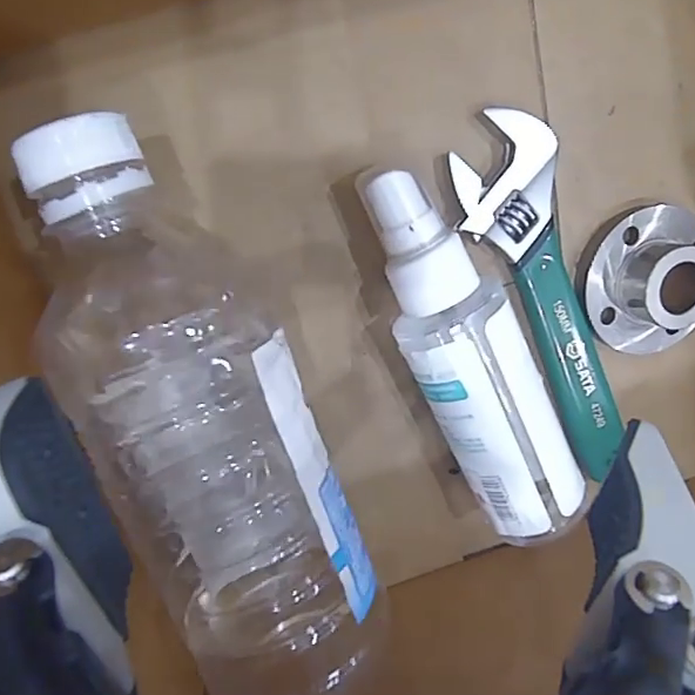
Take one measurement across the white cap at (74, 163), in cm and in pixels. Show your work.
True size ≈ 2.9 cm
Endpoints: (22, 183), (135, 140)
Size in the image = √((135 − 22)² + (183 − 140)²) = 121 px
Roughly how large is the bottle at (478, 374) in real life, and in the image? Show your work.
True size ≈ 13.9 cm
Endpoints: (377, 171), (558, 532)
Size in the image = √((558 − 377)² + (532 − 171)²) = 404 px
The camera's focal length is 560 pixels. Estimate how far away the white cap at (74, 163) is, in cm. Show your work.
Distance = focal length × true size / size in the image = 560 × 2.9 / 121 = 13.4 cm
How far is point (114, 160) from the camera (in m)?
0.13
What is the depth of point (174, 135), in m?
0.17
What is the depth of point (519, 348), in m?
0.18
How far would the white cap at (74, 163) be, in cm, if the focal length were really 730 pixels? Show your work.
Distance = focal length × true size / size in the image = 730 × 2.9 / 121 = 17.5 cm
